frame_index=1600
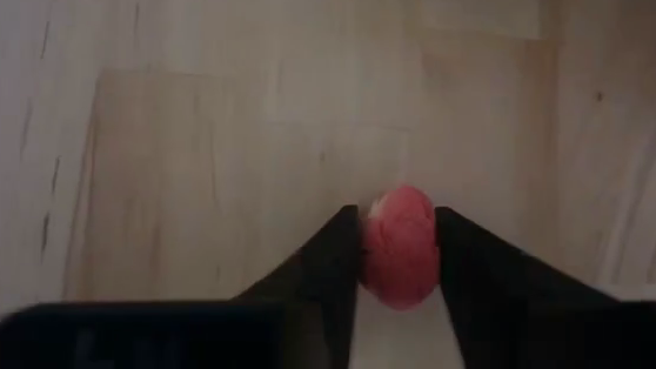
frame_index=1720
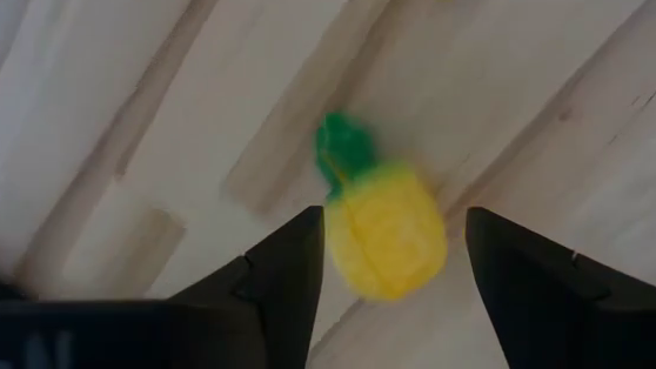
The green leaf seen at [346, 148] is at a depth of 15.1 centimeters.
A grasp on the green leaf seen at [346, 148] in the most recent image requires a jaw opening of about 2.4 centimeters.
